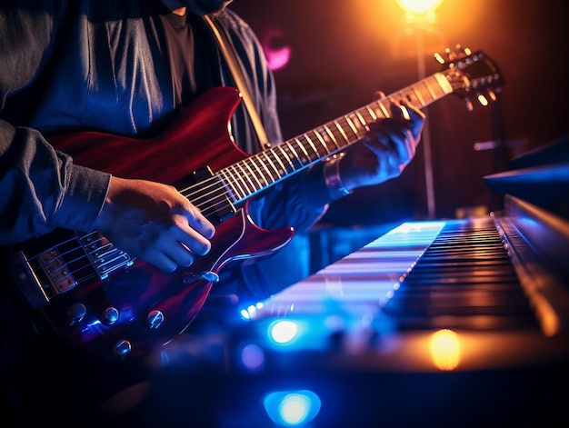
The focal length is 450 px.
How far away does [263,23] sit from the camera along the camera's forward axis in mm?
4391

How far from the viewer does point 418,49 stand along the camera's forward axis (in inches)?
165

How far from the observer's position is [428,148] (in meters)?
4.45

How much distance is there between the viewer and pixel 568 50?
4.27 metres

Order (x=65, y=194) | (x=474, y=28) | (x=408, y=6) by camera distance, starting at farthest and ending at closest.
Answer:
(x=474, y=28)
(x=408, y=6)
(x=65, y=194)

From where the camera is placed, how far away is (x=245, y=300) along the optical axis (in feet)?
4.57

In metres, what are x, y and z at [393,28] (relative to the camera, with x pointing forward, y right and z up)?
(4.61, 1.11, 1.90)

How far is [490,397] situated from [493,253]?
0.53m

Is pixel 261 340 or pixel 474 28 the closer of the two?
pixel 261 340

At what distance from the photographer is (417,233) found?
1.03 m

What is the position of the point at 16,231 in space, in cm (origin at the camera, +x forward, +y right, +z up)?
(79, -47, -3)

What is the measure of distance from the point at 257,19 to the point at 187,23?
10.3ft

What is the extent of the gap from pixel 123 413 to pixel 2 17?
95 centimetres

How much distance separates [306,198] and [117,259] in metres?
0.81

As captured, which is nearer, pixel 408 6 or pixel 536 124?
pixel 408 6

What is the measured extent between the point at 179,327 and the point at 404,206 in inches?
133

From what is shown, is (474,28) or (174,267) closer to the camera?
(174,267)

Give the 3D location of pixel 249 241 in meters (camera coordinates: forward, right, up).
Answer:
(1.15, -0.09, -0.07)

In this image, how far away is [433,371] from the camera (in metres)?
0.21

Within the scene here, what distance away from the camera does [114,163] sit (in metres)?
1.02

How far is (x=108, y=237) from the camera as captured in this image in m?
0.90

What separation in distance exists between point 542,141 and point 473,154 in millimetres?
646

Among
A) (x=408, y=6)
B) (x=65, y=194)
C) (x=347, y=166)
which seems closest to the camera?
(x=65, y=194)
